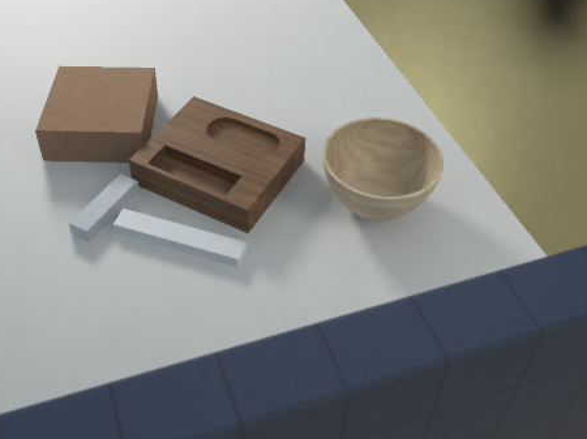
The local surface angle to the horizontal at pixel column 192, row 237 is 1 degree.
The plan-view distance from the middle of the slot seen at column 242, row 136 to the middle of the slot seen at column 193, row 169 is 7.7 cm.
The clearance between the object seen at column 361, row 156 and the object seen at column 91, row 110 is 20.8 cm.
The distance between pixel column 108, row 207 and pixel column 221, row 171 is 12.8 cm.
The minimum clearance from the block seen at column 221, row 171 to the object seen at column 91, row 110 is 0.6 cm.
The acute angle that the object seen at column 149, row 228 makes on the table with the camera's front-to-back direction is 75 degrees.
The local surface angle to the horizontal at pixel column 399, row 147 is 68 degrees.
